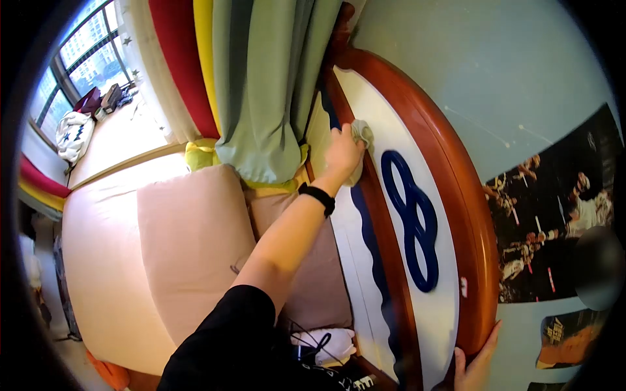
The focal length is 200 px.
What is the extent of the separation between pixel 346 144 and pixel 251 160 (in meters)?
0.480

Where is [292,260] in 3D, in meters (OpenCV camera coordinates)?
(-0.048, 0.095, 0.302)

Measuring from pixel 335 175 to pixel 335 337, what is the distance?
2.294ft

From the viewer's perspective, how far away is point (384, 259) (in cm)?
44.7

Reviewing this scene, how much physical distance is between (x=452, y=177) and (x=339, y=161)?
22.3cm

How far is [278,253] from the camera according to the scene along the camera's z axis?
0.284m

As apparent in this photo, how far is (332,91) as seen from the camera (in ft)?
1.855

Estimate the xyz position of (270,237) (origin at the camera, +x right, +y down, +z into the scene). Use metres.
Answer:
(-0.079, 0.058, 0.293)

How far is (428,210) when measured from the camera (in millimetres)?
312

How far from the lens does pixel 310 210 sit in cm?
33.2

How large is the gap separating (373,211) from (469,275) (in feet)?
0.921

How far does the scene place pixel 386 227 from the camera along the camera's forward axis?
44.0 centimetres

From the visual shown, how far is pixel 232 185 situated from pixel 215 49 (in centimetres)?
48.4

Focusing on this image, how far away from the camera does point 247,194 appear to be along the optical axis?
33.50 inches

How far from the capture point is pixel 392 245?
42.4cm

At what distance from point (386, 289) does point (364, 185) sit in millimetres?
272

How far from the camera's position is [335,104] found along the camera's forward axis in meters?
0.570

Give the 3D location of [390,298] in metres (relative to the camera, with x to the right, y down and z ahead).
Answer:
(0.169, 0.250, 0.439)
